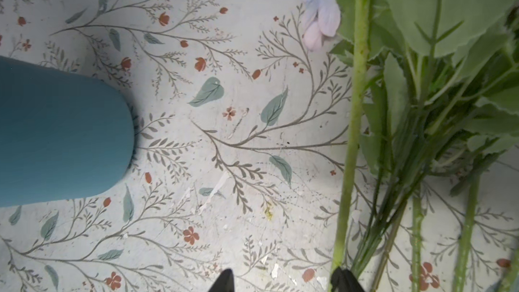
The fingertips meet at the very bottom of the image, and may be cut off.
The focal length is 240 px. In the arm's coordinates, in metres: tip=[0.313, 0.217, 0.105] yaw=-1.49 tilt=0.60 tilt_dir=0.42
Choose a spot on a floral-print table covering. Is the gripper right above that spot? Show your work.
Floral-print table covering: pixel (216, 159)
Going straight down, the gripper lands at: (310, 227)
Error right in the image ≈ -0.078 m
Error up in the image ≈ 0.048 m
Image right, in the arm's axes = (cos(yaw), sin(yaw)) = (cos(-1.49), sin(-1.49)) = (0.081, -0.997)
Image up, in the arm's axes = (-sin(yaw), cos(yaw)) = (0.997, 0.081)
Move = error right * image right + error up * image up = -0.078 * (0.081, -0.997) + 0.048 * (0.997, 0.081) = (0.042, 0.082) m
Target = tip + move = (0.313, 0.217) + (0.042, 0.082) = (0.355, 0.299) m
Length of the move = sqrt(0.042^2 + 0.082^2) = 0.092 m
Lined up (within 0.02 m)? 0.092 >= 0.02, so no
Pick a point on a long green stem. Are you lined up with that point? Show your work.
Long green stem: pixel (350, 144)
Going straight down, the gripper lands at: (310, 227)
Error right in the image ≈ 0.029 m
Error up in the image ≈ 0.055 m
Image right, in the arm's axes = (cos(yaw), sin(yaw)) = (cos(-1.49), sin(-1.49)) = (0.081, -0.997)
Image up, in the arm's axes = (-sin(yaw), cos(yaw)) = (0.997, 0.081)
Move = error right * image right + error up * image up = 0.029 * (0.081, -0.997) + 0.055 * (0.997, 0.081) = (0.057, -0.024) m
Target = tip + move = (0.313, 0.217) + (0.057, -0.024) = (0.370, 0.193) m
Length of the move = sqrt(0.057^2 + (-0.024)^2) = 0.062 m
Lined up (within 0.02 m)? 0.062 >= 0.02, so no
